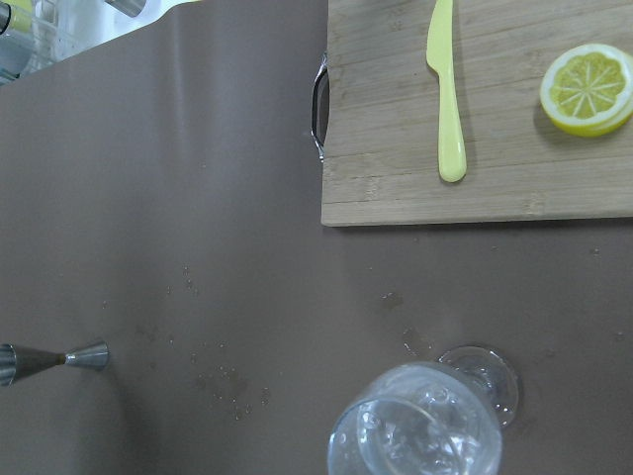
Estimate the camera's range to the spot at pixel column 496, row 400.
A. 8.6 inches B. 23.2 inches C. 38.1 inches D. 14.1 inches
D
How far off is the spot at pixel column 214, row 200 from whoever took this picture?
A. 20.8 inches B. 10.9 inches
A
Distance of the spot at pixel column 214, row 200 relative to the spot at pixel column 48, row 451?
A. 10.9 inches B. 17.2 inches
B
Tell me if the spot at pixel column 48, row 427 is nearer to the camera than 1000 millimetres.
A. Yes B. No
A
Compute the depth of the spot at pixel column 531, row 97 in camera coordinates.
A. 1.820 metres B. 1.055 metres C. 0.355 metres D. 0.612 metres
C
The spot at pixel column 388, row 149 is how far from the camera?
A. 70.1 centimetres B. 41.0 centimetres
B
